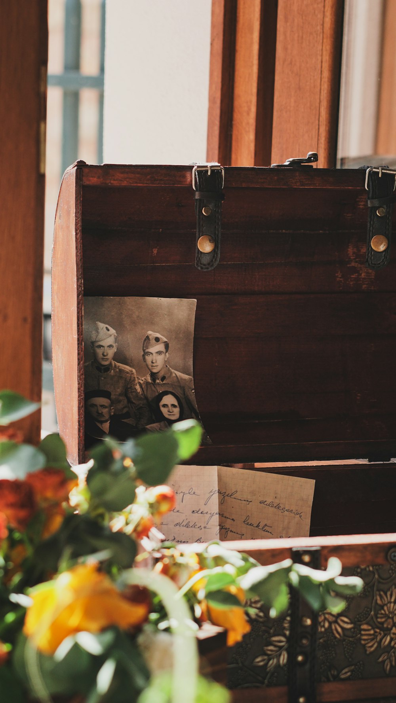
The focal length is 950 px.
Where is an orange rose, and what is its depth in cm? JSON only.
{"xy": [79, 607], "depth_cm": 59.1}
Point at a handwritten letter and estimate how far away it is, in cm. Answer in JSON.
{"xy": [237, 504], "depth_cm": 107.8}
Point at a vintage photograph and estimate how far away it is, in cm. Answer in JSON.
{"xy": [137, 365], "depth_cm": 113.8}
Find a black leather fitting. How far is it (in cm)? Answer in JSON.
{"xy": [211, 218], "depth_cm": 107.2}
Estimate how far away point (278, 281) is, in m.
1.18
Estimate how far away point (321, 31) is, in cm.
127.0
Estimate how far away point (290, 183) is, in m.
1.04
